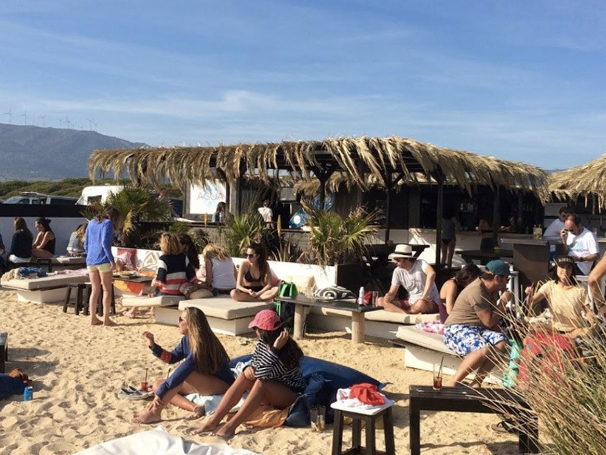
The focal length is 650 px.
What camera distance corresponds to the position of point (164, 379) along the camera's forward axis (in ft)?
18.7

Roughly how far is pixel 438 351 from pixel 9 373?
409 cm

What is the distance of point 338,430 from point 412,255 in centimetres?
387

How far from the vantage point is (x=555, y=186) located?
15.6 metres

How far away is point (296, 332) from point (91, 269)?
2.89 m

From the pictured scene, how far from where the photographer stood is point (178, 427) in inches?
192

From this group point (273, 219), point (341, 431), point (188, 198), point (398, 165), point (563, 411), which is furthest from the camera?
point (188, 198)

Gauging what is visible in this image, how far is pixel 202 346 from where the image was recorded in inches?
201

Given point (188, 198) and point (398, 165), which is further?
point (188, 198)

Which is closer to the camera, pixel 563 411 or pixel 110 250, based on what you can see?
pixel 563 411

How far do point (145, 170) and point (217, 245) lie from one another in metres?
2.97

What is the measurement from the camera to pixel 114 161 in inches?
496

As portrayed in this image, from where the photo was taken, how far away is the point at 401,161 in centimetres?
990

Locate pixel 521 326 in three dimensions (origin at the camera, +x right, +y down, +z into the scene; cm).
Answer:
(118, 53, 351)

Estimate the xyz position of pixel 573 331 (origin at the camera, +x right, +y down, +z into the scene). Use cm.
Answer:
(153, 59, 370)

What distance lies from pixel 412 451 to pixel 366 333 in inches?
137

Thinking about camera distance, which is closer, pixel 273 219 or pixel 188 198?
pixel 273 219

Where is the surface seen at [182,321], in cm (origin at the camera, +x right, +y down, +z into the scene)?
(-97, 75, 524)

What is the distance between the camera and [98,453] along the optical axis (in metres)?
3.70

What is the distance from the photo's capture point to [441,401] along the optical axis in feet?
13.8

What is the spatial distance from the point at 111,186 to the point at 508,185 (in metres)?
13.1

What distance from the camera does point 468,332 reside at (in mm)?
5367

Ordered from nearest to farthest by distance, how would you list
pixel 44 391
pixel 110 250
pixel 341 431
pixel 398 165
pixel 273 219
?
1. pixel 341 431
2. pixel 44 391
3. pixel 110 250
4. pixel 398 165
5. pixel 273 219
